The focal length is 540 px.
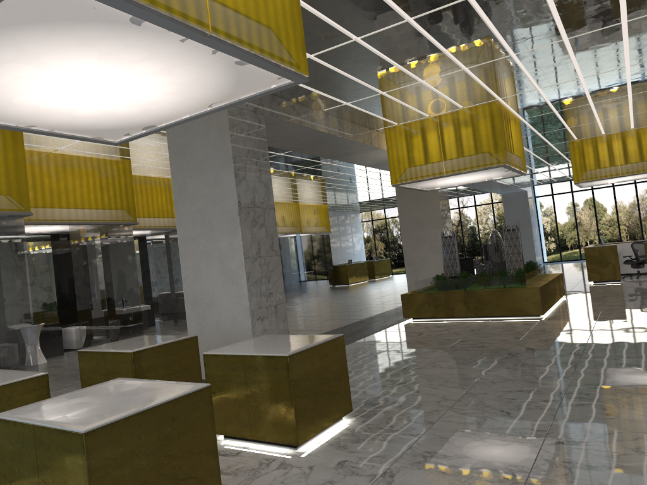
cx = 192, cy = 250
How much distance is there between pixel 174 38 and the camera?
4.42 metres

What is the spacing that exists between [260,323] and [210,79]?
6.04m

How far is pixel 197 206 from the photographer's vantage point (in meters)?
11.0

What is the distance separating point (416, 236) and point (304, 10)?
618 inches

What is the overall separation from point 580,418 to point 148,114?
20.6 ft

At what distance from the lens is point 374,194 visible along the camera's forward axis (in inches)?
1370

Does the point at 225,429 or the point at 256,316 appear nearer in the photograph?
the point at 225,429

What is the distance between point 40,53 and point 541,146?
24.4 metres

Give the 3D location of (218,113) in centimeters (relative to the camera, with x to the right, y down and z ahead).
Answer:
(51, -269, 1054)

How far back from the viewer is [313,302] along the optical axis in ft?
88.3

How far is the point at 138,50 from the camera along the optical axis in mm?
4592

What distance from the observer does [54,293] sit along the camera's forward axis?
17.0m

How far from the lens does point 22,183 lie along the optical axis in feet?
39.6

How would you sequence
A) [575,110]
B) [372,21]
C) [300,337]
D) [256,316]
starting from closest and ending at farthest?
[300,337] < [372,21] < [256,316] < [575,110]

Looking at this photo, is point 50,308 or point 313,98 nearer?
point 313,98

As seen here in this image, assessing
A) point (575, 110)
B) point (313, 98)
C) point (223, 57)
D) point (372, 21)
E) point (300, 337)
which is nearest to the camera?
point (223, 57)

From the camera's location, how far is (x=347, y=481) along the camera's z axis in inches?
210

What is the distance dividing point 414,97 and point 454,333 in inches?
233

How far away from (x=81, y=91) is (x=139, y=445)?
3425mm

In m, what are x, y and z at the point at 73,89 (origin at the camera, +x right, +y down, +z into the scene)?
(-1.18, -1.60, 5.36)

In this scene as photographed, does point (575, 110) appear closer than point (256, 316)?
No

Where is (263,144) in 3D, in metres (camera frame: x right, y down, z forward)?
(1.50, -2.23, 11.31)

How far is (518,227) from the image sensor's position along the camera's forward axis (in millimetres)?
16756
